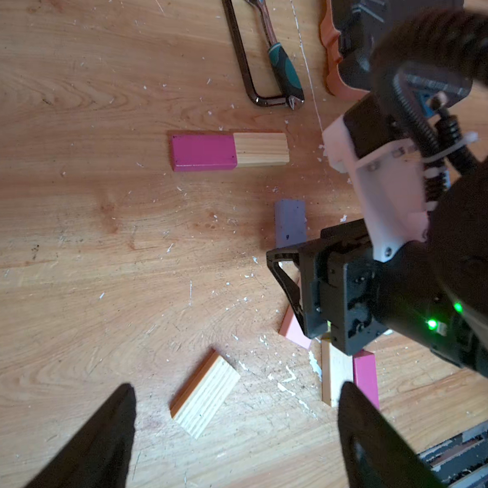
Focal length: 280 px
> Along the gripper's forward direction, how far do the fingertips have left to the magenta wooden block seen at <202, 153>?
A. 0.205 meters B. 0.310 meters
A.
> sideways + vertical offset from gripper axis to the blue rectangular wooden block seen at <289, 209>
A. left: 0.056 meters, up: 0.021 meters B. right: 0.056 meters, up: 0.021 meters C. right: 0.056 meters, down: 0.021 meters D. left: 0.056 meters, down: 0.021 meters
C.
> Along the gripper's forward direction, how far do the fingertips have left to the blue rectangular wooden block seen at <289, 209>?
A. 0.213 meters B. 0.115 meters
A.
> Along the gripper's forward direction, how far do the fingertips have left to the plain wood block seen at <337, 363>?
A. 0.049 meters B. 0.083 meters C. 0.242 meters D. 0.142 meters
D.
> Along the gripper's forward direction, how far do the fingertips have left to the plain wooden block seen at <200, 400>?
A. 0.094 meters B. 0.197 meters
A.
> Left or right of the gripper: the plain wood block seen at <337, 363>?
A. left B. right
B.
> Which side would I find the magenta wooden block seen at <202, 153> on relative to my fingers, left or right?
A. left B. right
A.
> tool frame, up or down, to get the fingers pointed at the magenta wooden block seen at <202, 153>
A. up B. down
A.
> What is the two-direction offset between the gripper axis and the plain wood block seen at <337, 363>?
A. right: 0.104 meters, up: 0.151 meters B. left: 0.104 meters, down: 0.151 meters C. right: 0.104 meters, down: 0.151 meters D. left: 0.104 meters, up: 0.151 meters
C.
